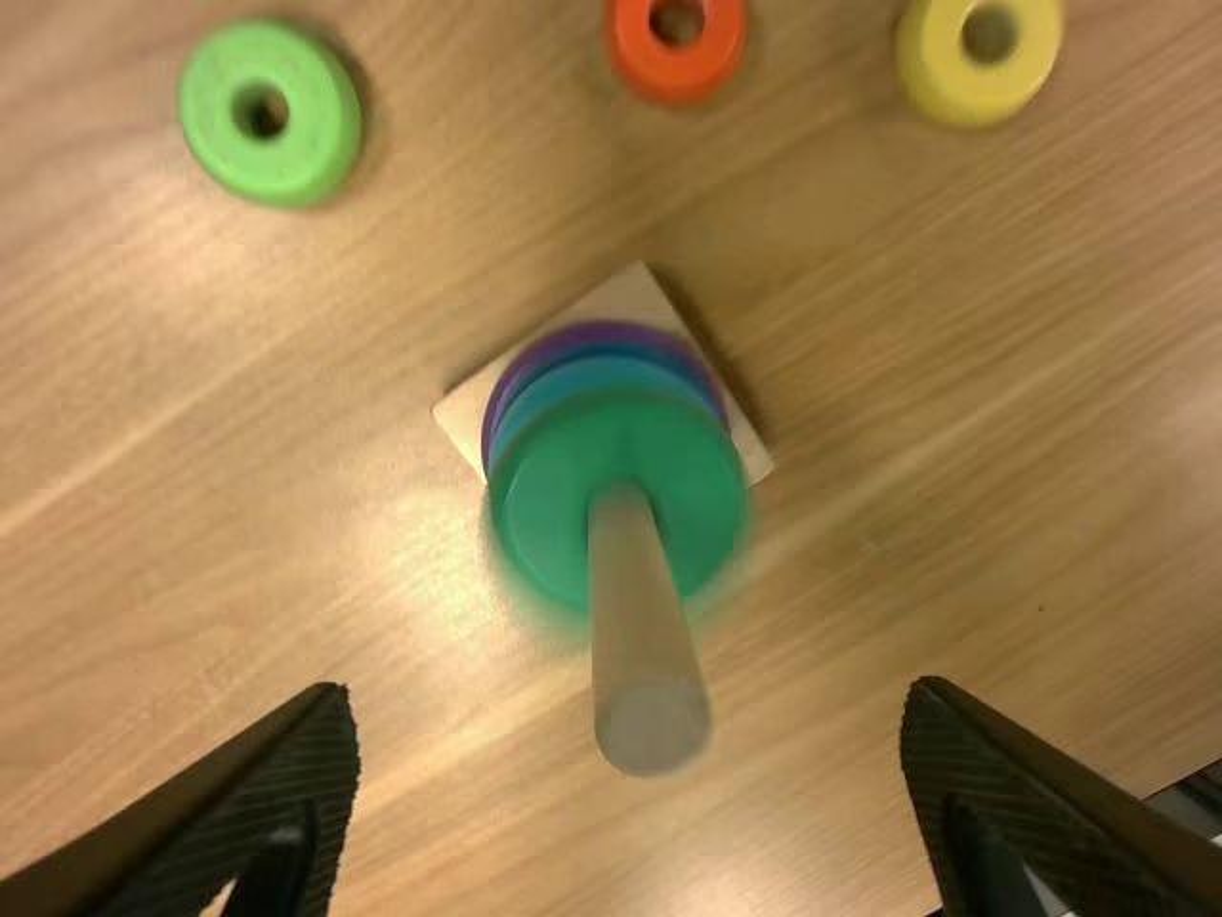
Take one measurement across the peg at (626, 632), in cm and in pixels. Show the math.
Physical size ≈ 1.4 cm
Opposite edges: (590, 635), (689, 628)
Apparent size = √((689 - 590)² + (635 - 628)²) = 99 px
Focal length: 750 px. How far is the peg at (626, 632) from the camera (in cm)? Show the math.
Distance = focal length × physical size / apparent size = 750 × 1.4 / 99 = 10.6 cm
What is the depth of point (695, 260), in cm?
25.5
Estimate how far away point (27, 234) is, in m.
0.243
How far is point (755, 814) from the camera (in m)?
0.306
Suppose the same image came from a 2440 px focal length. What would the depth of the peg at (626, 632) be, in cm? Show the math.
Distance = focal length × physical size / apparent size = 2440 × 1.4 / 99 = 34.5 cm
